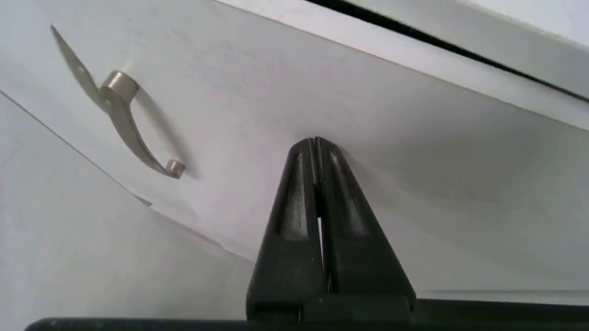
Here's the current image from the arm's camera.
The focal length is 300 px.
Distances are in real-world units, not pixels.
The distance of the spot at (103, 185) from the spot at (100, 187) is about 1.0 centimeters.
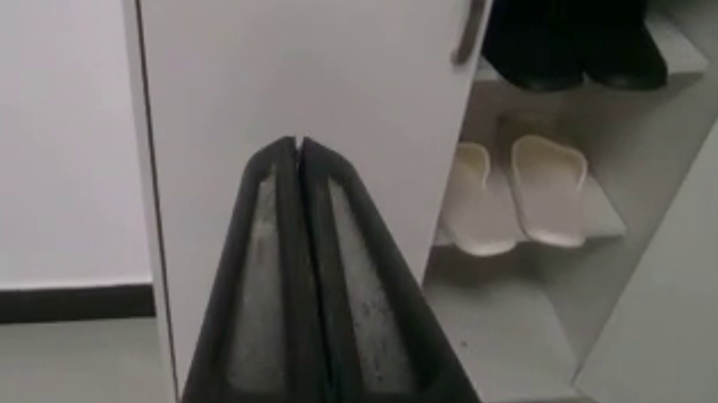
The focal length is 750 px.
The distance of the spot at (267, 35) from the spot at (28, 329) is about 79.0 centimeters.
